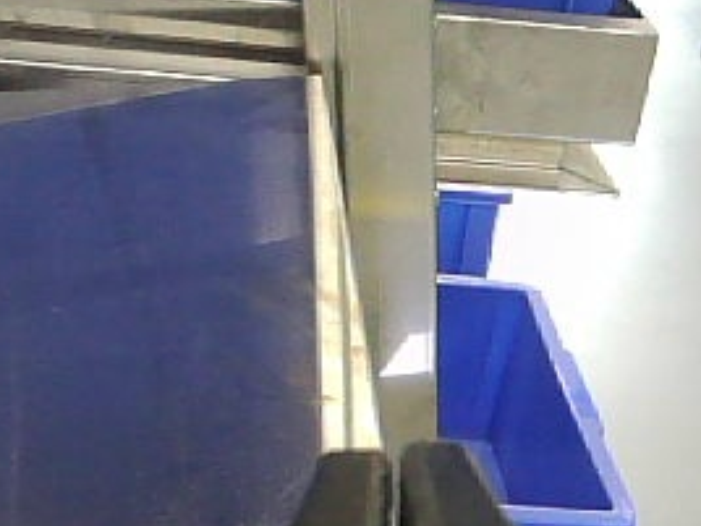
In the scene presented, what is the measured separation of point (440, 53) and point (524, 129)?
0.222 feet

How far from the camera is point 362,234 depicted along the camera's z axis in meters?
0.68

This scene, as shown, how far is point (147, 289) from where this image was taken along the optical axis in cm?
45.4

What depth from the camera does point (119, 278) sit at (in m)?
0.46

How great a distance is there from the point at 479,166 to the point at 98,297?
14.16 inches

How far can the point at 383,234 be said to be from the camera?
2.260 ft

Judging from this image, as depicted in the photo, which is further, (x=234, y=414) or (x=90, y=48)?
(x=90, y=48)

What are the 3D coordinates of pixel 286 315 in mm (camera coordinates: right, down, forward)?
(-21, 18, 435)

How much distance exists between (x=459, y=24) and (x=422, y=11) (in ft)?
0.23

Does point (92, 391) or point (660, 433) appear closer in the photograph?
point (92, 391)

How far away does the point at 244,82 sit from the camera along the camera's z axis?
24.81 inches

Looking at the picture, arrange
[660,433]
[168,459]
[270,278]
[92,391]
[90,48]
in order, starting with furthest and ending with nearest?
[660,433] > [90,48] > [270,278] > [92,391] > [168,459]

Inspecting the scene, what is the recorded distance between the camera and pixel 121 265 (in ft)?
1.54

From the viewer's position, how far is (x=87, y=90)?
63.1cm

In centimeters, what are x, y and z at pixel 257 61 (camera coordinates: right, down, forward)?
(-4.8, -10.4, 66.7)

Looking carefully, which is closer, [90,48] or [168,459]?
[168,459]

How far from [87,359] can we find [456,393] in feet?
3.13

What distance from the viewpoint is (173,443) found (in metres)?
0.37

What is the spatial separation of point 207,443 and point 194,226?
14.2 cm

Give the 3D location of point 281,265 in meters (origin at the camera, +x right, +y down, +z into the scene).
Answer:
(-0.025, 0.001, 0.467)

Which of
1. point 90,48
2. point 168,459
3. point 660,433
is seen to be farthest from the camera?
point 660,433

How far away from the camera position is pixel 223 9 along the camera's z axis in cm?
67.1

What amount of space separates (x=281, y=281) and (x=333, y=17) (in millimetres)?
222
